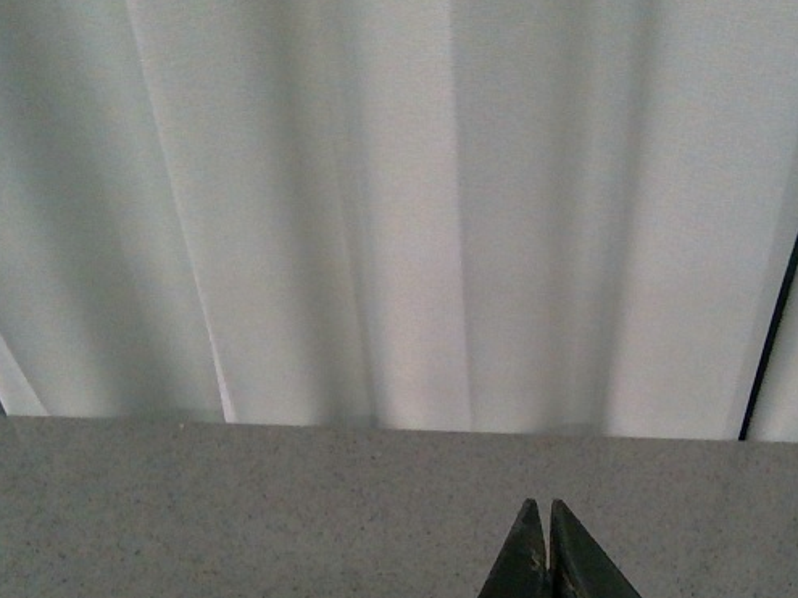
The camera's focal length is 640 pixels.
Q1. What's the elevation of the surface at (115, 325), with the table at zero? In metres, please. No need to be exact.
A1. Its height is 0.09 m.

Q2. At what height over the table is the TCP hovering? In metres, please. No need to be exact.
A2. I'd estimate 0.28 m.

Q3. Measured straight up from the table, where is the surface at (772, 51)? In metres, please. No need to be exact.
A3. Its height is 0.30 m.

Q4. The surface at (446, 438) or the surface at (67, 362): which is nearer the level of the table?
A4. It's the surface at (446, 438).

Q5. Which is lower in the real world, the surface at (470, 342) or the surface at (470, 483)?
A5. The surface at (470, 483) is lower.

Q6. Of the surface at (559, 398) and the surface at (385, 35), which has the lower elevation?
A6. It's the surface at (559, 398).

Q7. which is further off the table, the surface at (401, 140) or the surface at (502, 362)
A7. It's the surface at (401, 140).

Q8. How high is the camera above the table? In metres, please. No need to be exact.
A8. The camera is at 0.35 m.

